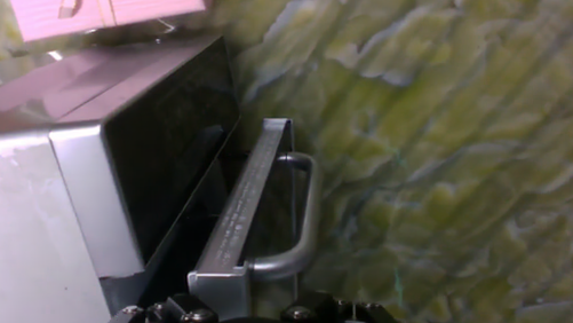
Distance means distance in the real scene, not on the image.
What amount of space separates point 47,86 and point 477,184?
381 millimetres

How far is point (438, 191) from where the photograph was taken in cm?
50.4

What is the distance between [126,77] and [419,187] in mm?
308

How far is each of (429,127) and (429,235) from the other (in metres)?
0.11

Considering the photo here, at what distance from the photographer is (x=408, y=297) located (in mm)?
554

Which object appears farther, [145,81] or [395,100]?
[395,100]

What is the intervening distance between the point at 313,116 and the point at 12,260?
30.2 cm

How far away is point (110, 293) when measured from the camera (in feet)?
0.85

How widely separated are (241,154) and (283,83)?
82 mm

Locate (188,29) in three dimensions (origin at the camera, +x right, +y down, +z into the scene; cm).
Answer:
(-9.0, -12.1, 46.8)

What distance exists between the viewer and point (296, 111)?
0.49 metres

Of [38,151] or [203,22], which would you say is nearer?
[38,151]

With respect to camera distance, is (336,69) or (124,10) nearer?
(124,10)

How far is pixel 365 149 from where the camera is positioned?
496 millimetres

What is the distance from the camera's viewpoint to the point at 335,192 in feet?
1.70

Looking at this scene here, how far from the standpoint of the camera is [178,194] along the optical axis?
0.30 m

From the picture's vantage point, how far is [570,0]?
427mm

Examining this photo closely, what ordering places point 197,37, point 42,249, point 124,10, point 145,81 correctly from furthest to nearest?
point 197,37, point 124,10, point 145,81, point 42,249

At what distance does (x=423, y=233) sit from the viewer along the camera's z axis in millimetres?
523

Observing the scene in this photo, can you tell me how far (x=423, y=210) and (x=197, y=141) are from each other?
26.5 cm

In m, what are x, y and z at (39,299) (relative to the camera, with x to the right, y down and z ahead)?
(-0.126, 0.070, 0.260)

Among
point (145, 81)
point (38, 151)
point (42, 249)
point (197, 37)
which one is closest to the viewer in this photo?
point (38, 151)

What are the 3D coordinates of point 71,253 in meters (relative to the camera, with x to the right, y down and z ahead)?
(-0.104, 0.045, 0.247)
